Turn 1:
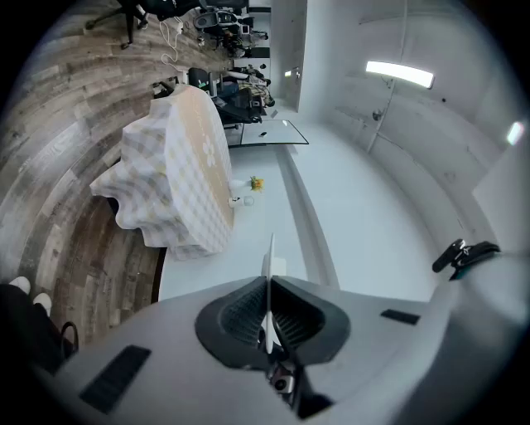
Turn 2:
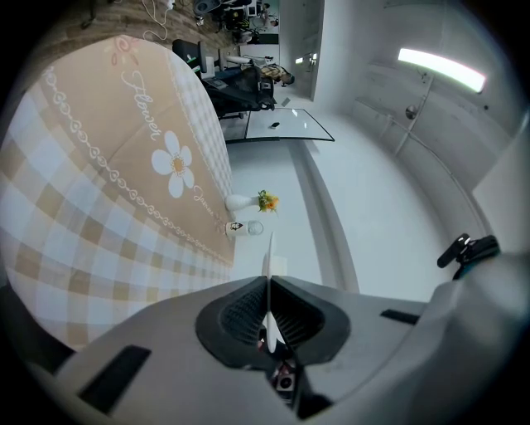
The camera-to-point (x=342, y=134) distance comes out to 154.3 cm.
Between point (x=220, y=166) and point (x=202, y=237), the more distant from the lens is point (x=220, y=166).
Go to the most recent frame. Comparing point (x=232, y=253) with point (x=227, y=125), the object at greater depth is point (x=227, y=125).
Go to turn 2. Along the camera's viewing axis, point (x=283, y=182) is 117.8 cm out.
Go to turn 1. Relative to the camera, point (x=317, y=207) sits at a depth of 106.8 cm.
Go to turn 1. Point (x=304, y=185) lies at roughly 125.3 cm from the camera.
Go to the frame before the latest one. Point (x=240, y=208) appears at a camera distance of 124.3 cm.
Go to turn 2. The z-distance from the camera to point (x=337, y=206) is 83.8 cm.
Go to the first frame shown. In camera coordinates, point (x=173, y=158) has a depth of 32.2 cm.
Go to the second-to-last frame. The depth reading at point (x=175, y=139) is 32.5 cm.
